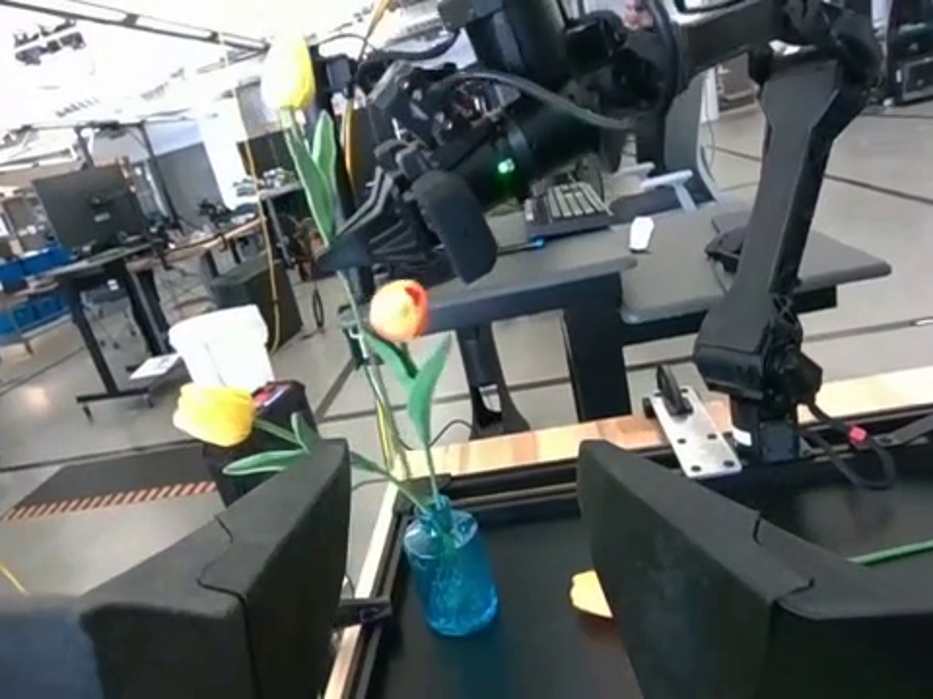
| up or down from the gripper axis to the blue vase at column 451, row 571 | down |
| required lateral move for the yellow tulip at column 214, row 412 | left |
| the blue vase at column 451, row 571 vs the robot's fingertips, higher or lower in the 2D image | lower |
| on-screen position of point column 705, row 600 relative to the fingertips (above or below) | below |
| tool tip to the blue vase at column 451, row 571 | 41.6 cm |
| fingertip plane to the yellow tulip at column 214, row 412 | 22.4 cm |
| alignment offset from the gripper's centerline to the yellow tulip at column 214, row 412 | left 12.1 cm / down 9.5 cm |
